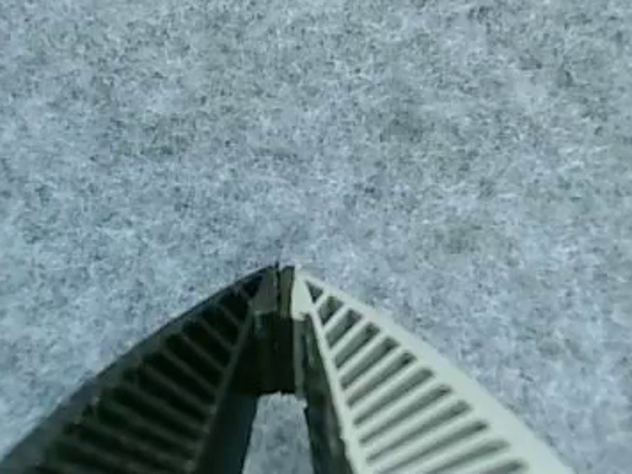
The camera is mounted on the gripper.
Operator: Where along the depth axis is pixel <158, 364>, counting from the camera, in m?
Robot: 0.100
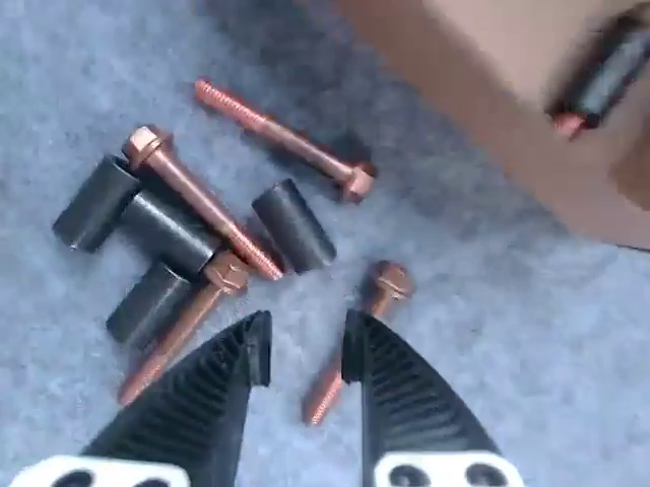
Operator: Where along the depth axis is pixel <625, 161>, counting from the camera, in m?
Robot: 0.185
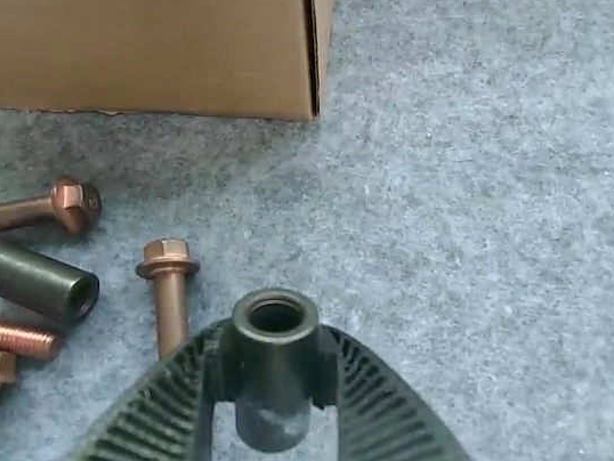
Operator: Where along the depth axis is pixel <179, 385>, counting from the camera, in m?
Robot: 0.102
